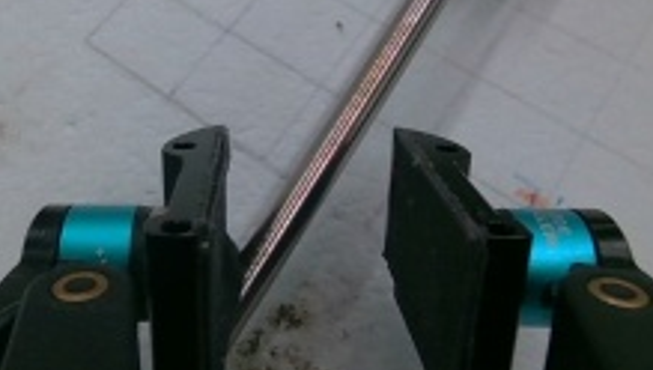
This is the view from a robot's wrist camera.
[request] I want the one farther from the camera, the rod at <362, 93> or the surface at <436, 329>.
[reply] the rod at <362, 93>
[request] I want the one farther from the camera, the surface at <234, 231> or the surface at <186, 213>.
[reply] the surface at <234, 231>
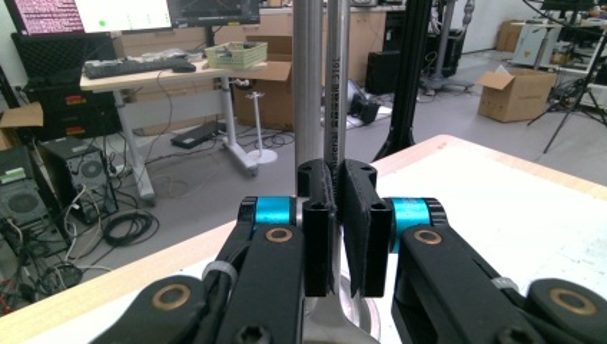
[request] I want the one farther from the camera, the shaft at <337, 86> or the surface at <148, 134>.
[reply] the surface at <148, 134>
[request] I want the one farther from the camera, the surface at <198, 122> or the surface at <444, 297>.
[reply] the surface at <198, 122>
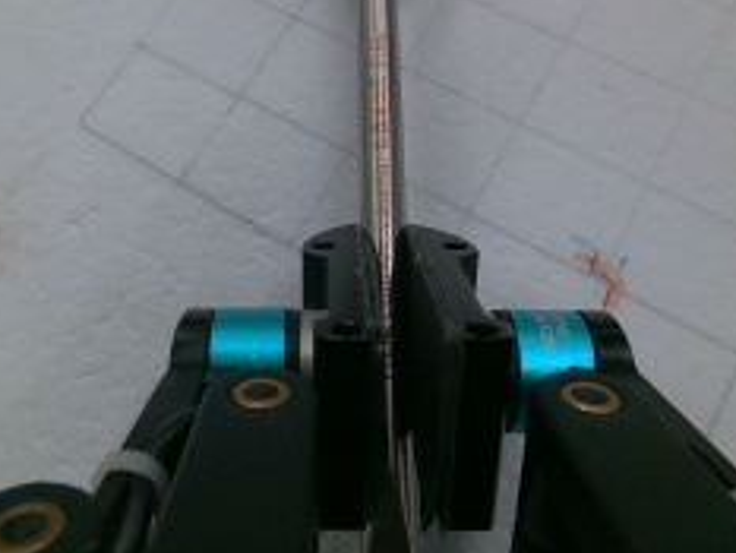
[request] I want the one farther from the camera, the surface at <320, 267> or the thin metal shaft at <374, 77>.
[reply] the thin metal shaft at <374, 77>
